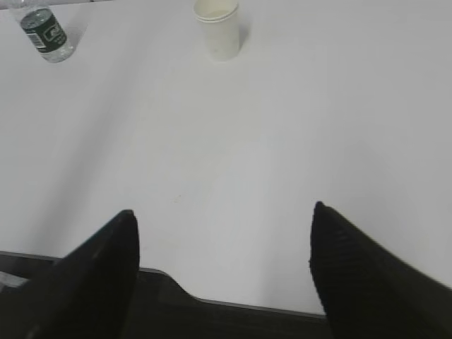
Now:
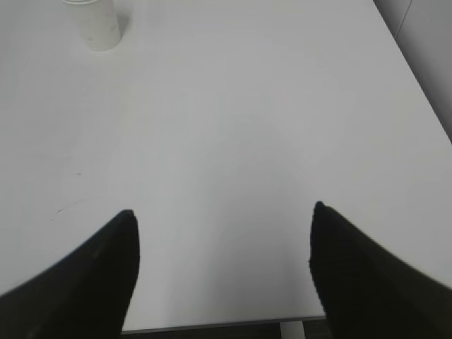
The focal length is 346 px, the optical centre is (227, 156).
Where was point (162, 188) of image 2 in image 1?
[266, 187]
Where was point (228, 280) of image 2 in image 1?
hidden
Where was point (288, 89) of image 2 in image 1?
[397, 104]
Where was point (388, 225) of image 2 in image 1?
out of view
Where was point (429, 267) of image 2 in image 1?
out of view
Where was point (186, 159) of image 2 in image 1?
[290, 164]
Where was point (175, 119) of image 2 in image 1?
[282, 126]
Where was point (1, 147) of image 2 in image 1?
[142, 138]
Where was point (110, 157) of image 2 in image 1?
[225, 155]
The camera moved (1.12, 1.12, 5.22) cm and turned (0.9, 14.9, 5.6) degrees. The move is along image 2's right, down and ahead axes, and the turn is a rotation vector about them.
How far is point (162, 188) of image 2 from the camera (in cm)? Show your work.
In image 1: (266, 187)
Lens distortion: small
Without the rotation = (266, 187) rotated by (-0.9, -14.9, -5.6) degrees = (179, 193)
Shift in x = 179 - 162 = 17 px
Pixels from centre = 179 - 227 = -48 px
Depth = (focal length * move right - pixels from centre * move ahead) / shift = (346 * 1.12 - (-48) * 5.22) / 17 = (387.52 - (-250.56)) / 17 = 638.08 / 17 = 37.5 cm
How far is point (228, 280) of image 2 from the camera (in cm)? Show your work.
In image 1: hidden, so can't triangulate
Depth: about 32.2 cm
